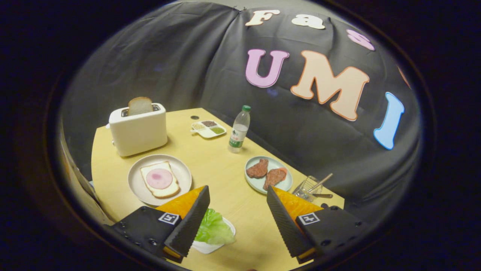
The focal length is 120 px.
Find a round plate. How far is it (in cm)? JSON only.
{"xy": [179, 167], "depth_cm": 35.9}
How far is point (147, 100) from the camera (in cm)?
30.3
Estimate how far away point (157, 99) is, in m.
0.72
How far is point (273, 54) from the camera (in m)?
0.48
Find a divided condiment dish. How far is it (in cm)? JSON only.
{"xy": [207, 128], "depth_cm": 62.9}
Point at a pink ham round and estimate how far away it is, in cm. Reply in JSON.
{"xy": [159, 178], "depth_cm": 28.3}
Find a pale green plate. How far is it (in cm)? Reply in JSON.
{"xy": [259, 184], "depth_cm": 41.9}
